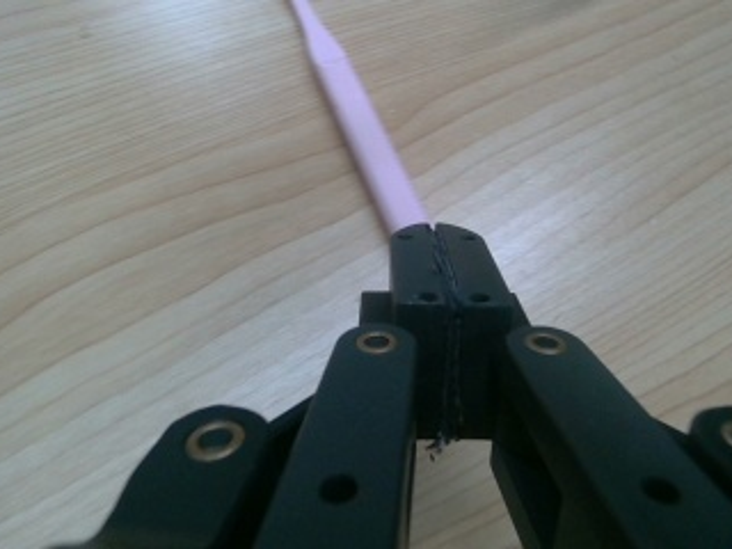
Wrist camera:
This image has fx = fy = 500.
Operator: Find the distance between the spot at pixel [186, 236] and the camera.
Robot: 14.8 cm.
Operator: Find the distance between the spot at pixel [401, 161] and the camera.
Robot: 16.3 cm.
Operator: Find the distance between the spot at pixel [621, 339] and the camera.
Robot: 13.9 cm.
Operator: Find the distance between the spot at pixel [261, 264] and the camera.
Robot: 14.5 cm.
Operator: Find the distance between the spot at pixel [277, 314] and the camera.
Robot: 13.9 cm.
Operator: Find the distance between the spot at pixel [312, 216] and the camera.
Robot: 15.3 cm.
